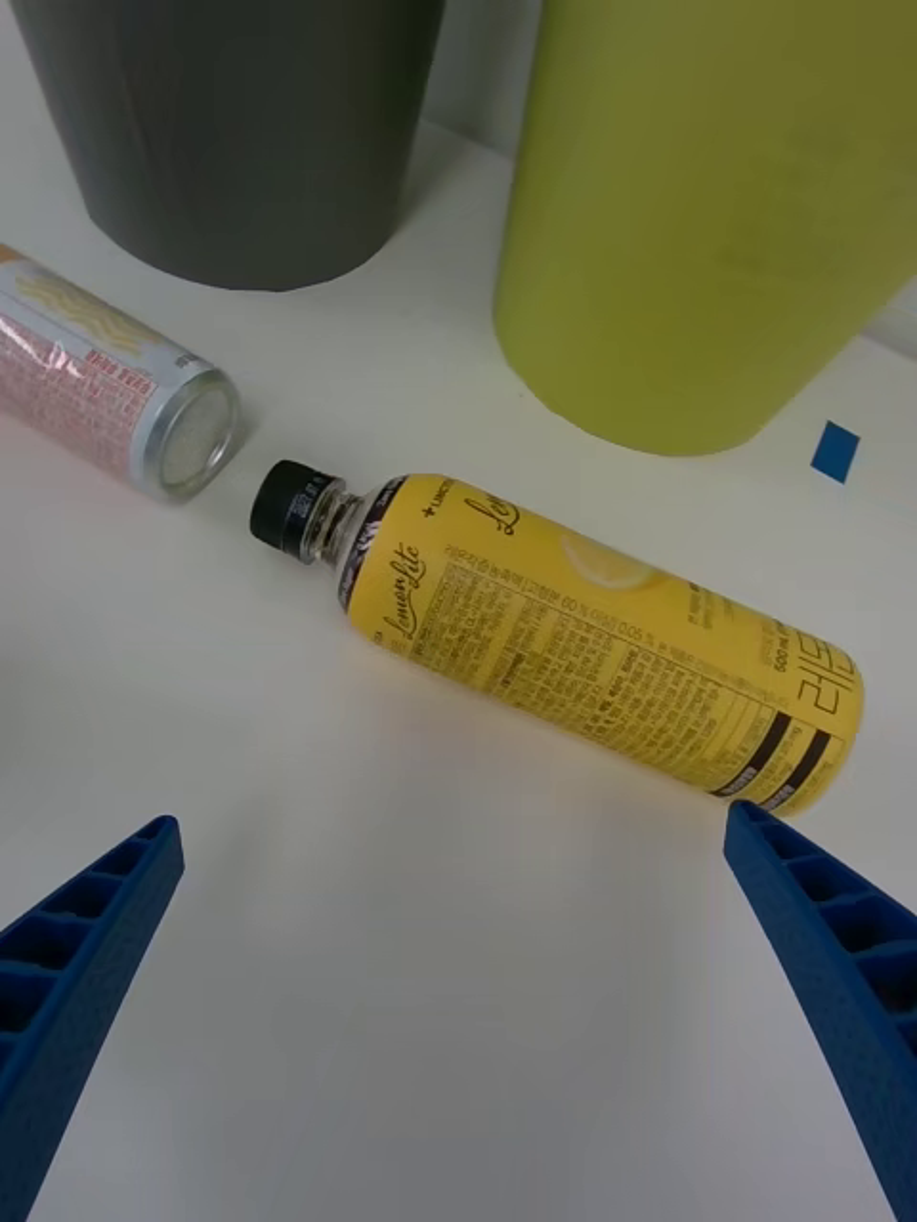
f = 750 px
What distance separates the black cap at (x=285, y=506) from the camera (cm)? Roughly 24.7 cm.
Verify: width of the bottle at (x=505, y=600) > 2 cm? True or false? True
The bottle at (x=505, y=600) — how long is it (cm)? Approximately 20.2 cm.
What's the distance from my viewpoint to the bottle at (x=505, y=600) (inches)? Looks like 8.9 in.
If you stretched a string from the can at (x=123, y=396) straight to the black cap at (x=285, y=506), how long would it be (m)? Somewhere around 0.066 m.
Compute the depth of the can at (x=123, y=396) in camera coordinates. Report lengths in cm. 24.8 cm or so.
